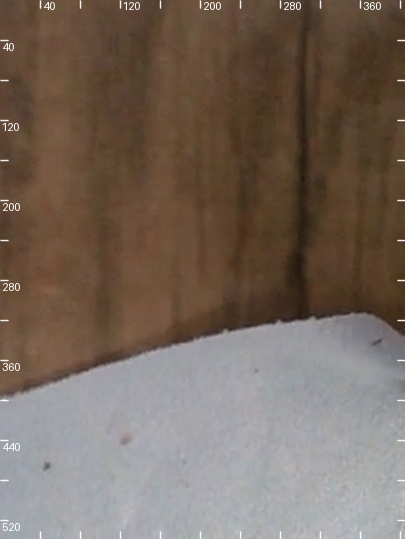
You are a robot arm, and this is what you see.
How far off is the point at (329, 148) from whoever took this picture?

Roughly 9 cm.

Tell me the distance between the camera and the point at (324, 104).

The camera is 9 cm from the point at (324, 104).

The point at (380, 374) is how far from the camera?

I'd estimate 9 cm.

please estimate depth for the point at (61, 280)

It's about 8 cm away.

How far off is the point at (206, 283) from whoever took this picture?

Roughly 8 cm from the viewpoint.

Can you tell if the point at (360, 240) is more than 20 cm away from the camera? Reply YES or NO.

NO

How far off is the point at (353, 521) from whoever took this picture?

Looks like 9 cm.

